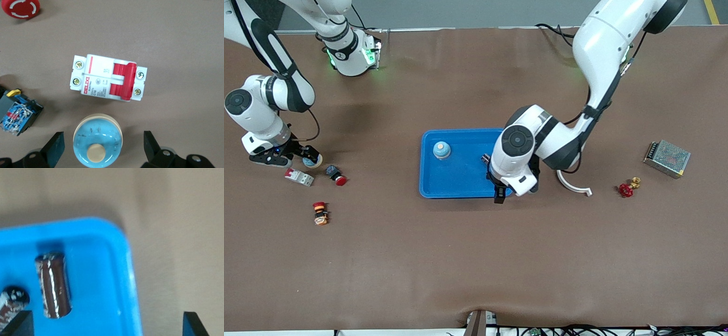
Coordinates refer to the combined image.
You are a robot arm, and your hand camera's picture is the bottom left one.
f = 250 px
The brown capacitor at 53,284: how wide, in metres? 0.026 metres
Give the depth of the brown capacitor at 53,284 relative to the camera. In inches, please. 9.6 inches
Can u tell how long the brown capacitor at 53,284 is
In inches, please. 2.6 inches
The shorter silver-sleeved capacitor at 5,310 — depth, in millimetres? 264 millimetres
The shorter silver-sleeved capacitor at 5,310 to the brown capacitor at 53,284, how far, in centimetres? 6.8 centimetres
